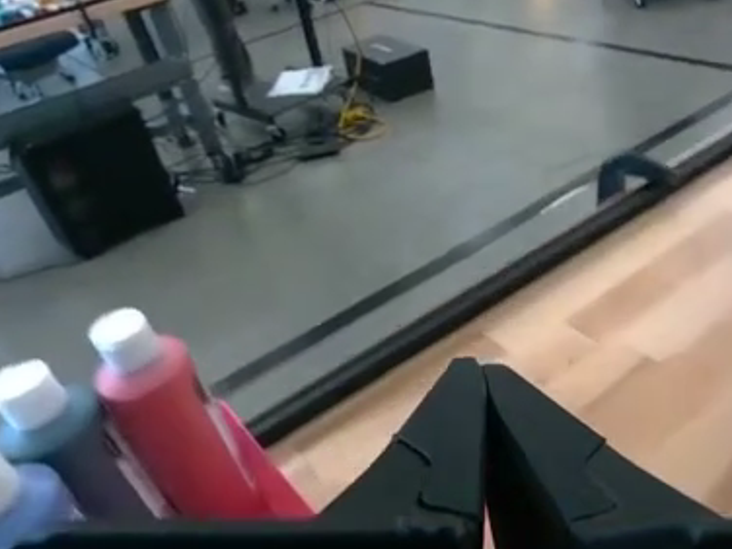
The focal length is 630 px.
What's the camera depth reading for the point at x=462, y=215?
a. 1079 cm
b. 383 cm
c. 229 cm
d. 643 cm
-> c
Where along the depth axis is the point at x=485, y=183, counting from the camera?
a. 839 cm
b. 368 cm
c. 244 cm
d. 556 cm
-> c
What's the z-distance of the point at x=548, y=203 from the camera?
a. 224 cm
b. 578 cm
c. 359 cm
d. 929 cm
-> a
